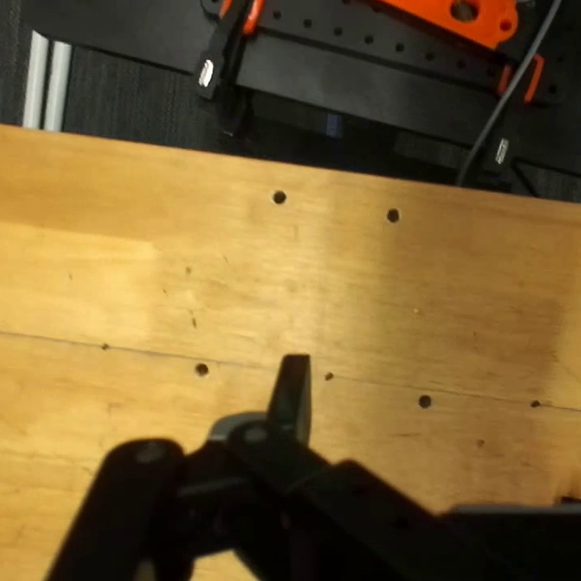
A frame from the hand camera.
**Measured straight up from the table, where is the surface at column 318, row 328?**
0.000 meters

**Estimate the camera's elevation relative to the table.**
0.416 meters

